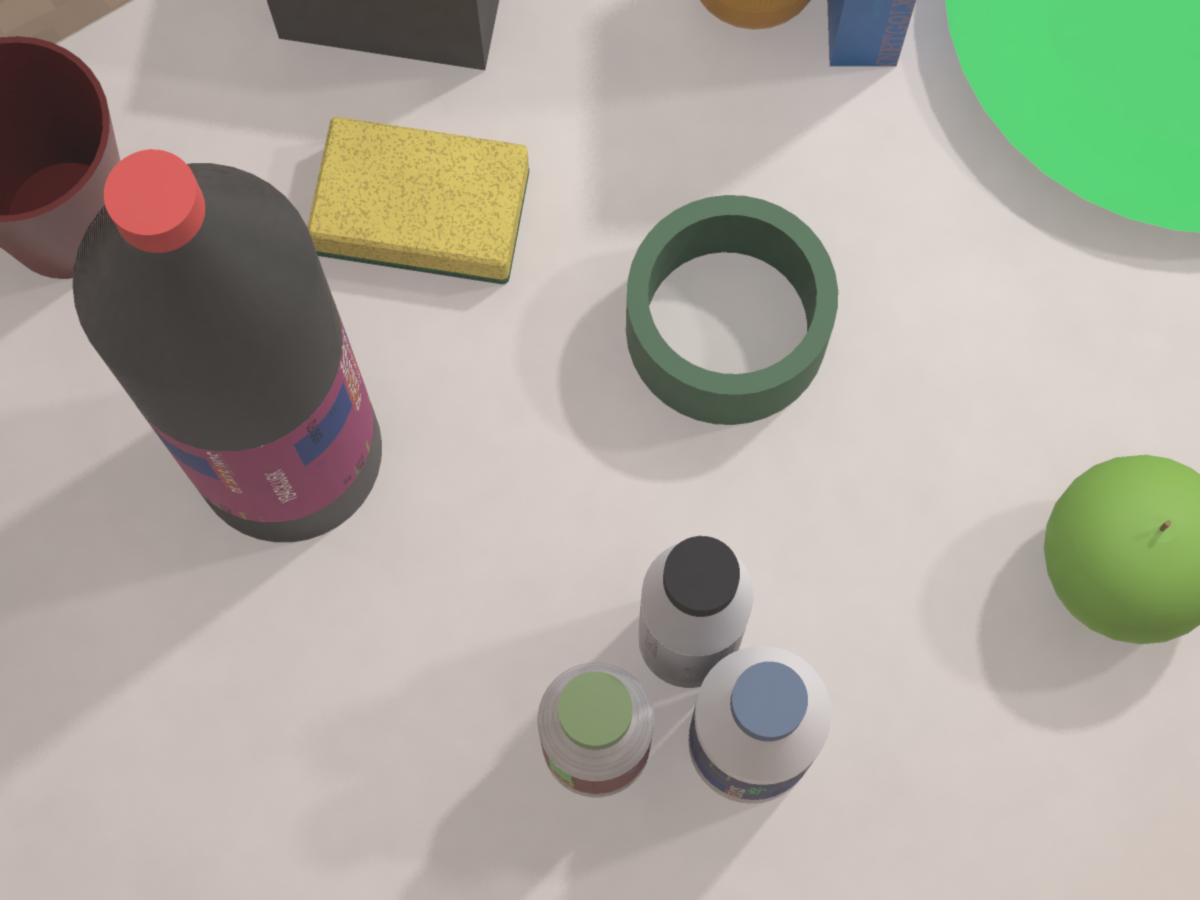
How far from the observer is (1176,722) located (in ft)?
3.145

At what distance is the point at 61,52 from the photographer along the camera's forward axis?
36.74 inches

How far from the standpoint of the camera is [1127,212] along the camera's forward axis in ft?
3.283

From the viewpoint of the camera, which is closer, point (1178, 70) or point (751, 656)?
point (751, 656)

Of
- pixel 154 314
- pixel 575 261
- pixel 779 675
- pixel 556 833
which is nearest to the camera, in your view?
pixel 154 314

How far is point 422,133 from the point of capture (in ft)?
3.302

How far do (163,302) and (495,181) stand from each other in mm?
300

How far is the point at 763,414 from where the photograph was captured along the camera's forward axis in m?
0.990

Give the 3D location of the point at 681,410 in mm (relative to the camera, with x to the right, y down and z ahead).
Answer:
(38, -18, 992)

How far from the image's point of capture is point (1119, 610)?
912mm

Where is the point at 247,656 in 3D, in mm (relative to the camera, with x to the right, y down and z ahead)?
(-159, 93, 968)

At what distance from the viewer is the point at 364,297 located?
1.014 m

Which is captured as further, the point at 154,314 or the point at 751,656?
the point at 751,656

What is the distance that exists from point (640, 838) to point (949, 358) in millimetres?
266

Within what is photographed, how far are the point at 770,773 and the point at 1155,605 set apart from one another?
18.3cm

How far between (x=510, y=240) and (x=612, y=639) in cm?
19.1

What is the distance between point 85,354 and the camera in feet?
3.303

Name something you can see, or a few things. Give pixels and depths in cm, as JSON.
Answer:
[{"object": "cup", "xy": [50, 153], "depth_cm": 101.9}, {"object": "sponge", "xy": [419, 200], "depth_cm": 99.7}]
